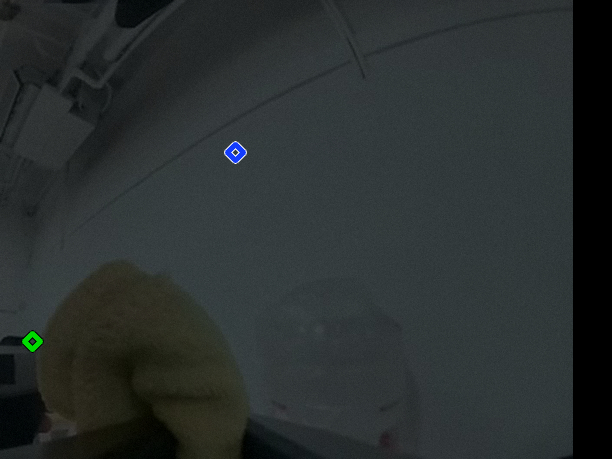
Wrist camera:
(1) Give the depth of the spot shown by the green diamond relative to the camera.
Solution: Approximately 1.654m
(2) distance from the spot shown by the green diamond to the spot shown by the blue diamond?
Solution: Approximately 2.766m
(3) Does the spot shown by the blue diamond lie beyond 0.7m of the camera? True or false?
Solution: True
